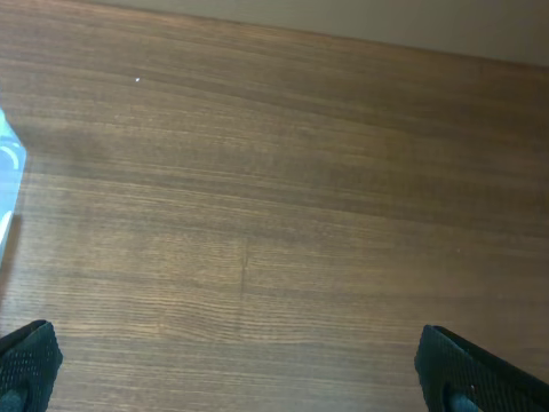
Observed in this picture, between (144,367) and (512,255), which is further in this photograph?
(512,255)

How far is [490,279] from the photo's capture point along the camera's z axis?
439 millimetres

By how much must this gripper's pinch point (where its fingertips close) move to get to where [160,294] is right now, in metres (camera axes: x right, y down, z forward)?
(-0.098, 0.049, 0.248)

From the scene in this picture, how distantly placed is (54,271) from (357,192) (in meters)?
0.326

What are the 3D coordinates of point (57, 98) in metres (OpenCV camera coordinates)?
(-0.236, -0.117, 0.381)

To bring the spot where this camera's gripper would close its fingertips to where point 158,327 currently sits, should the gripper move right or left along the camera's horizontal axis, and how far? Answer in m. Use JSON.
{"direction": "left", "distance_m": 0.097}

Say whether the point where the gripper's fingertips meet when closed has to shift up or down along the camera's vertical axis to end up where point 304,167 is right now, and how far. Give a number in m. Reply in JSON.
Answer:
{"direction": "up", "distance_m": 0.078}

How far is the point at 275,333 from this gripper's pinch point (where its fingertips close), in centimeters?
27.8

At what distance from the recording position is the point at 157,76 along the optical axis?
0.421m

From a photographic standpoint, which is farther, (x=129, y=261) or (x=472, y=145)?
(x=472, y=145)

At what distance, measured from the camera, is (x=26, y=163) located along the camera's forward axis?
0.350 m

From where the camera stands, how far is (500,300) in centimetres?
43.3

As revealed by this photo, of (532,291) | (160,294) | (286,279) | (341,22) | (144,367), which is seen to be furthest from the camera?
(341,22)

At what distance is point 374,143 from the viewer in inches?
18.29

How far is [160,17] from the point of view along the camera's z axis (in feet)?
1.476

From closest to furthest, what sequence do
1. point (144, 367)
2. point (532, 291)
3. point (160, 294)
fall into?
1. point (144, 367)
2. point (160, 294)
3. point (532, 291)

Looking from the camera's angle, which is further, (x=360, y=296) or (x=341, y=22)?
(x=341, y=22)

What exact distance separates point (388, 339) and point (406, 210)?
0.147 m

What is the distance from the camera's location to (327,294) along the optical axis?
38.5 centimetres

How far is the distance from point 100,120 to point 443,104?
0.433 meters

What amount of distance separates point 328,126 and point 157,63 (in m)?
0.218

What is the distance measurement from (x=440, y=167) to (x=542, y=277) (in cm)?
16.7

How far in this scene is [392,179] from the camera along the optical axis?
453 millimetres

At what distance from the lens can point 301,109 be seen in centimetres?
45.5

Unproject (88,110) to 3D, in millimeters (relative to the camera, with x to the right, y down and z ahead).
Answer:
(-203, -105, 385)

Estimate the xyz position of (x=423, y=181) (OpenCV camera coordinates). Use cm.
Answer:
(17.7, -3.0, 46.3)

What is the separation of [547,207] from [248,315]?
0.402 meters
